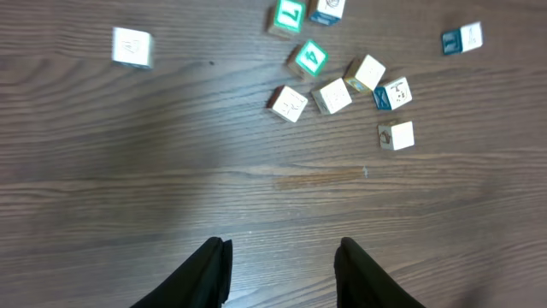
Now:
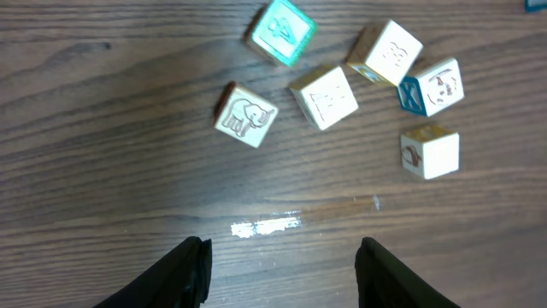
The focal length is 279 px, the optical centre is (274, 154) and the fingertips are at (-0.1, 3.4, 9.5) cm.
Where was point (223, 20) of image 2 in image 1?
[275, 53]
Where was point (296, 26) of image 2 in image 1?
[318, 55]
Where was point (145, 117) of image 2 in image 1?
[227, 105]
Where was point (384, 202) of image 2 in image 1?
[370, 172]
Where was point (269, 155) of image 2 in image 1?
[297, 134]
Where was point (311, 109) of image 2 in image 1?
[325, 102]
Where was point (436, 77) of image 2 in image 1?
[395, 86]
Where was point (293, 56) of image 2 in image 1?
[316, 72]
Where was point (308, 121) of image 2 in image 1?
[322, 113]
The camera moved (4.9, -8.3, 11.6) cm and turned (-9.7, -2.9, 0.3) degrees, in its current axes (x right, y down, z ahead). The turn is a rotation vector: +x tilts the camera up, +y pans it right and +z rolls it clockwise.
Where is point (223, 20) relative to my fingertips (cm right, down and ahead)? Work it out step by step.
In image 1: (275, 53)
Lens distortion: small
Without the rotation = (275, 53) rotated by (9.7, 2.9, -0.3) degrees = (289, -5)
Shift in x = 289 - 223 = 66 px
Pixels from centre = 289 - 274 = 15 px
Depth = (focal length * move right - pixels from centre * move ahead) / shift = (279 * 4.9 - 15 * 11.6) / 66 = (1367.1 - 174) / 66 = 1193.1 / 66 = 18.1 cm
Right of the camera = (x - centre x) * depth / focal length = (223 - 274) * 18.1 / 279 = -3.3 cm
Down from the camera = (y - centre y) * depth / focal length = (20 - 154) * 18.1 / 279 = -8.7 cm
Offset = (right, down, depth) - fingertips = (-3.3, -8.7, 18.1) - (-0.1, 3.4, 9.5) = (-3.2, -12.1, 8.6) cm
Between the fingers? no
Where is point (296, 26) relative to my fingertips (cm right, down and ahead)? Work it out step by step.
In image 1: (318, 55)
Lens distortion: small
Without the rotation = (318, 55) rotated by (9.7, 2.9, -0.3) degrees = (336, -4)
Shift in x = 336 - 296 = 40 px
Pixels from centre = 336 - 274 = 62 px
Depth = (focal length * move right - pixels from centre * move ahead) / shift = (279 * 4.9 - 62 * 11.6) / 40 = (1367.1 - 719.2) / 40 = 647.9 / 40 = 16.2 cm
Right of the camera = (x - centre x) * depth / focal length = (296 - 274) * 16.2 / 279 = 1.3 cm
Down from the camera = (y - centre y) * depth / focal length = (26 - 154) * 16.2 / 279 = -7.4 cm
Offset = (right, down, depth) - fingertips = (1.3, -7.4, 16.2) - (-0.1, 3.4, 9.5) = (1.4, -10.8, 6.7) cm
Between the fingers? no
